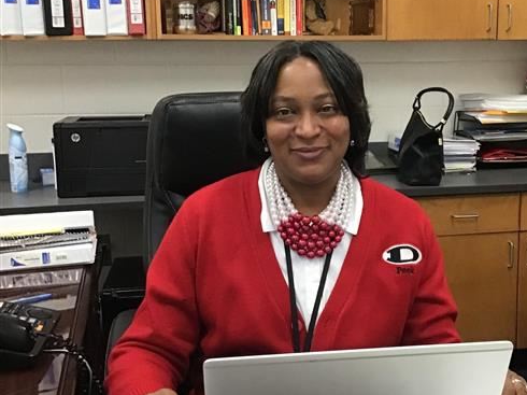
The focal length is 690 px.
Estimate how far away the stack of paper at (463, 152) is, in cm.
305.1
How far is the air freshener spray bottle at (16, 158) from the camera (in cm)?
276.6
